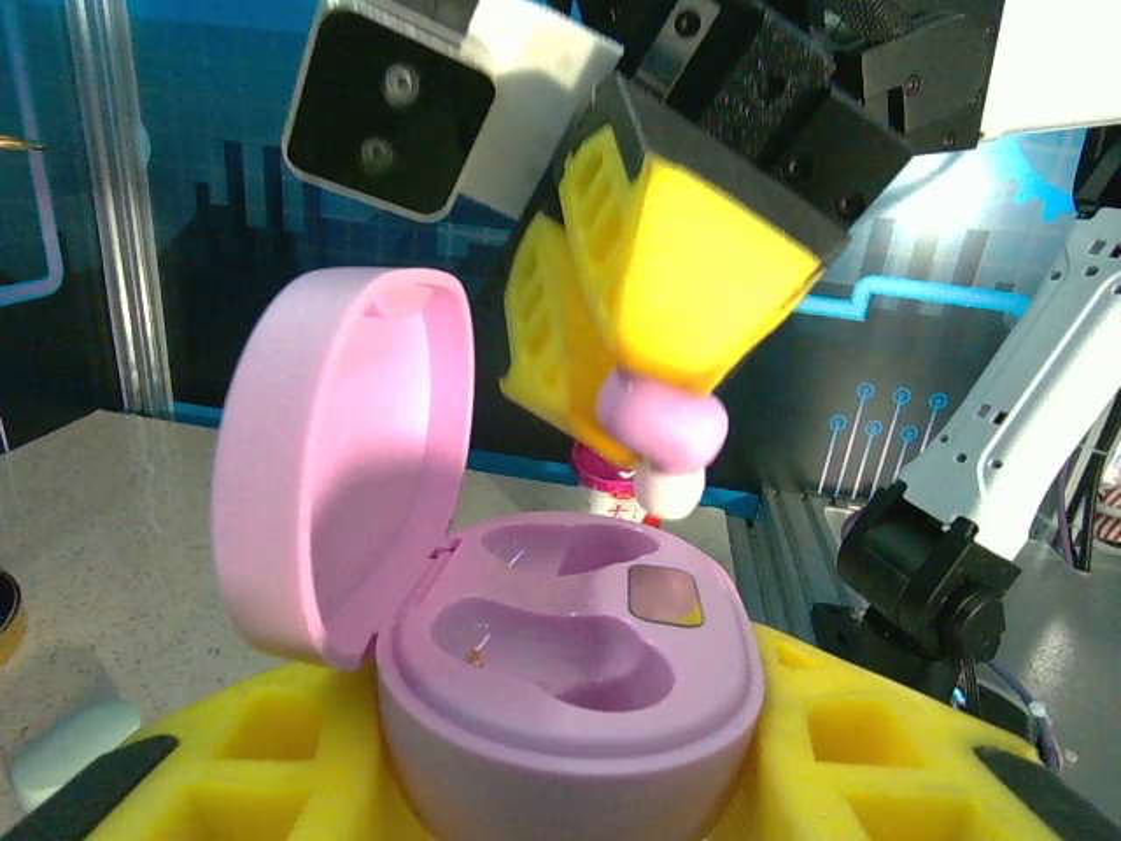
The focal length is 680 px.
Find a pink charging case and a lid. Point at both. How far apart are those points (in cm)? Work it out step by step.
Pink charging case: pixel (570, 666), depth ≈ 7.3 cm
Lid: pixel (340, 463), depth ≈ 8.0 cm
Difference across the image ≈ 3.4 cm
Depth difference = 8.0 - 7.3 = 0.7 cm
Distance = sqrt(difference across the image^2 + depth difference^2) = sqrt(3.4^2 + 0.7^2) = 3.5 cm
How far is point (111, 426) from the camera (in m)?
0.73
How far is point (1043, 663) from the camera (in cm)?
52.5
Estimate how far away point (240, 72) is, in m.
0.68
